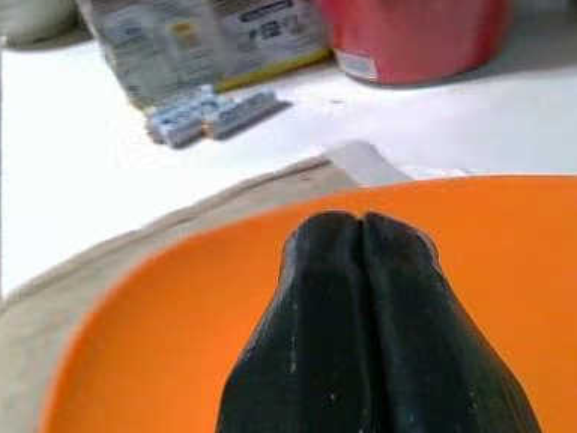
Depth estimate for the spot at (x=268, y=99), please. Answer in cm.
35.6 centimeters
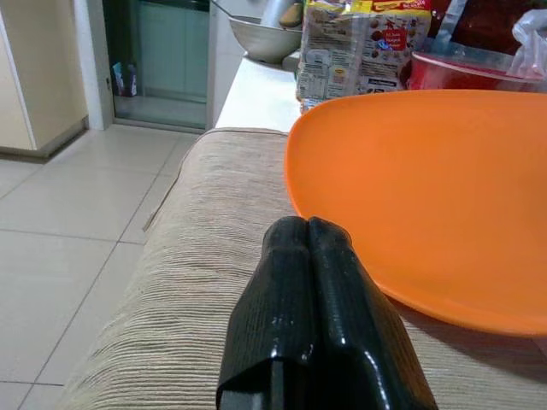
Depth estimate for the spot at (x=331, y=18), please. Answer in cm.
39.5 centimeters
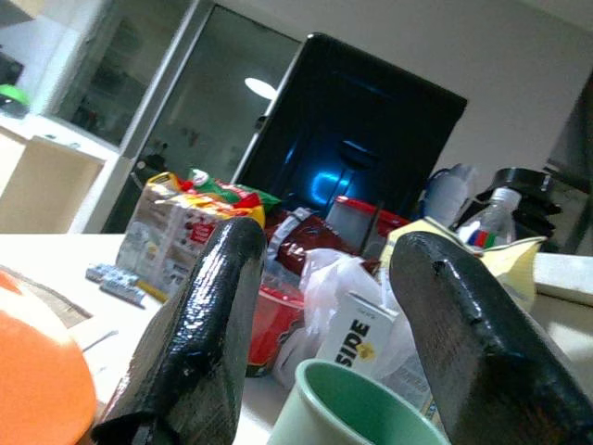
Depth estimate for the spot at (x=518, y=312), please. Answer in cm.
6.3 centimeters
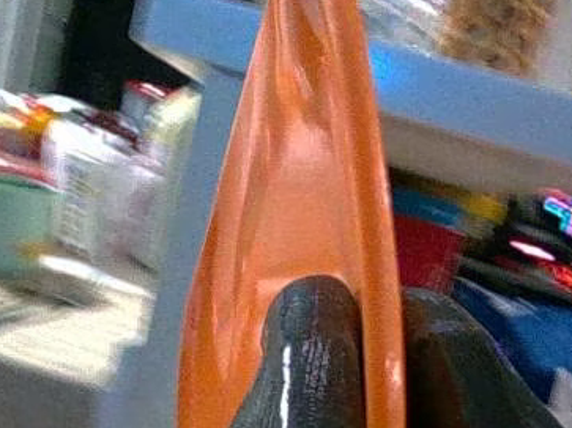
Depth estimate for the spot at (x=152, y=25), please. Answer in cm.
37.8 centimeters
